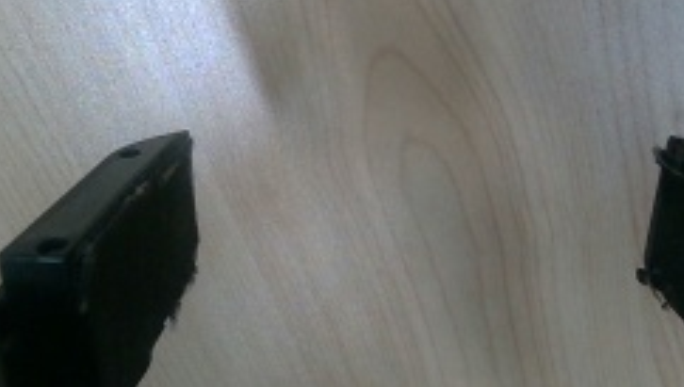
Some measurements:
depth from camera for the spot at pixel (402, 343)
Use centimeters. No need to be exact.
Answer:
17 cm
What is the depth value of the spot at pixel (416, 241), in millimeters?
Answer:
154 mm
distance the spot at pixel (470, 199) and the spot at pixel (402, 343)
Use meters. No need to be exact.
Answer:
0.05 m
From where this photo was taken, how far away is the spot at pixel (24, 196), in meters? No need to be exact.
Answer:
0.15 m
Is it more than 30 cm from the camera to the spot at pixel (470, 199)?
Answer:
no
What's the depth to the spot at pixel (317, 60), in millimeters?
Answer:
133 mm
